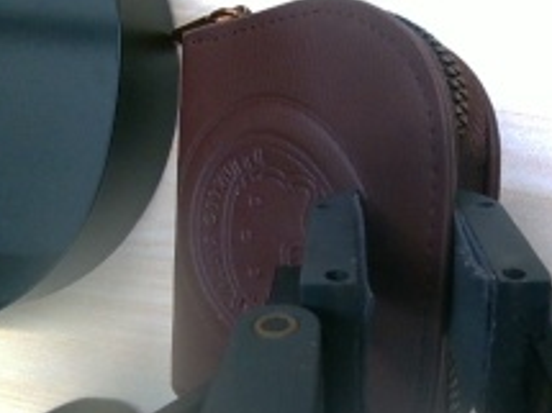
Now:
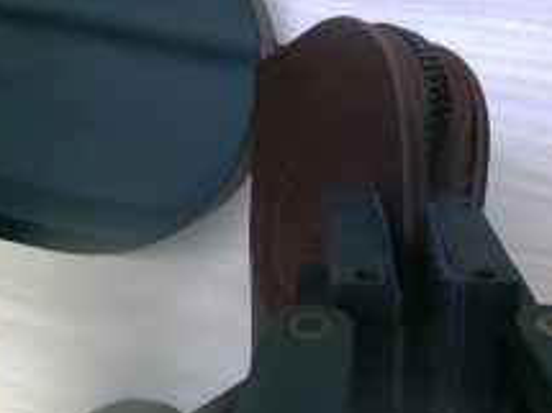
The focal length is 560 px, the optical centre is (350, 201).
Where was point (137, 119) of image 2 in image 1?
out of view
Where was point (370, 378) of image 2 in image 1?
on the gripper
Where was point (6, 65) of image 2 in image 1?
out of view
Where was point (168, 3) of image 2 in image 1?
out of view
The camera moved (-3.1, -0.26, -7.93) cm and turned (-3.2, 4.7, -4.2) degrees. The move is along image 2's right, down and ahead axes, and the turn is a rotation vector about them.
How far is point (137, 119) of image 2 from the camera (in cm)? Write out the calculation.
In image 1: out of view, so can't triangulate
Depth ≈ 24.7 cm
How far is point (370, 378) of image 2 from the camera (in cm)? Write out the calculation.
In image 1: it moves with the camera, so can't triangulate
Depth ≈ 7.7 cm
